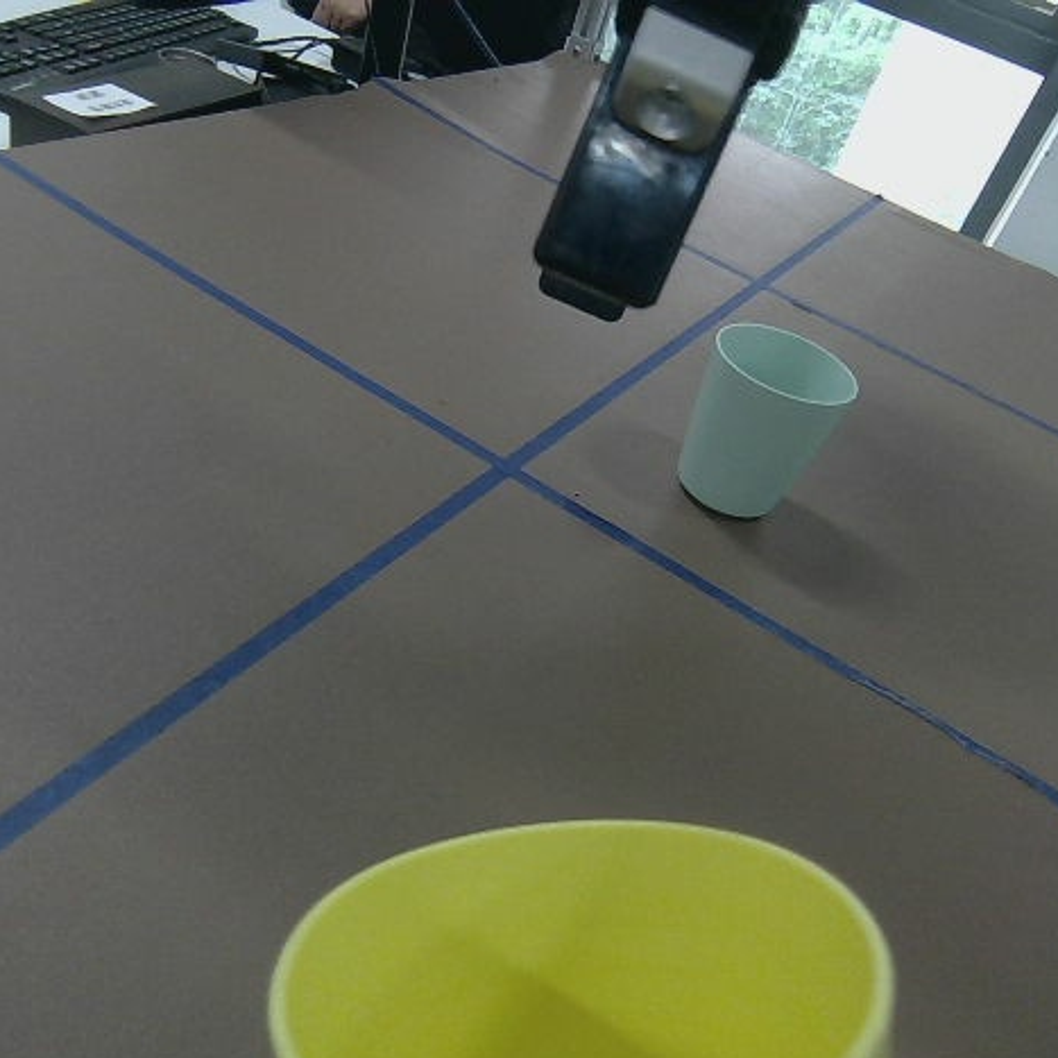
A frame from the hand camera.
the green cup located at (x=798, y=374) aperture needed (centimeters):
6.6
physical length of the green cup located at (x=798, y=374) (centimeters):
10.3
